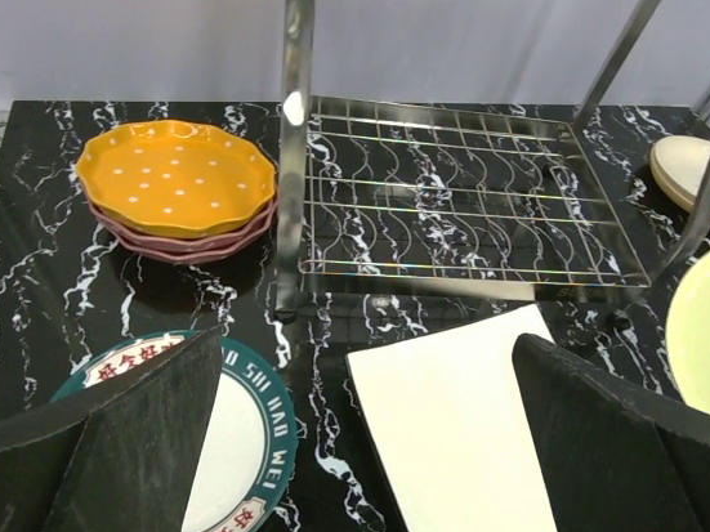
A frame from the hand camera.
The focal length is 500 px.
- What is the depth value of point (433, 394)?
- 44.3 cm.
- How far is point (156, 450) to point (509, 311)?
- 50.0 cm.
- I'd like the distance from the camera to point (156, 450).
- 10.4 cm.
- What's the distance to point (509, 311) from the camera position?
- 55.5 cm.
- Depth reading at point (670, 204)?
- 72.2 cm.
- What is the Euclidean distance between point (235, 478) and point (14, 345)?
- 23.6 cm.
- distance from camera to point (235, 478)?
- 40.0 cm.
- What's the distance to point (150, 53) from the camera position?
- 65.3 cm.
